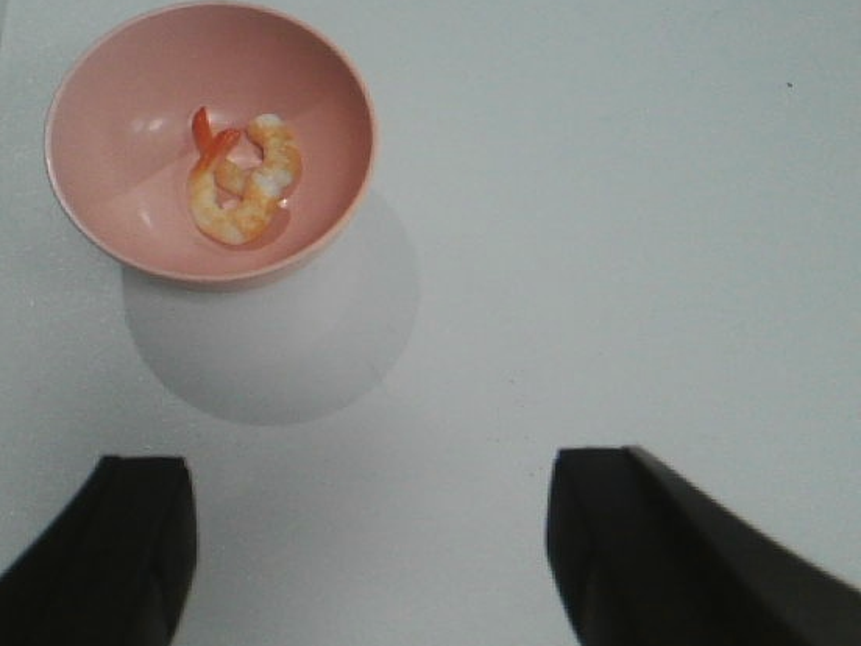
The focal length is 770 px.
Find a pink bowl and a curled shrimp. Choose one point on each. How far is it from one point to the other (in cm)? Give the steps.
Pink bowl: at (239, 61), depth ~ 35.9 cm
Curled shrimp: at (259, 186), depth ~ 35.4 cm
Offset across the image ~ 6.0 cm
Depth offset = 35.9 - 35.4 = 0.5 cm
Total distance = sqrt(offset across the image**2 + depth offset**2) = sqrt(6.0**2 + 0.5**2) = 6.0 cm
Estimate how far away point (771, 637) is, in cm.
7.3
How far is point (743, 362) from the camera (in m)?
0.36
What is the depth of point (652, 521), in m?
0.10
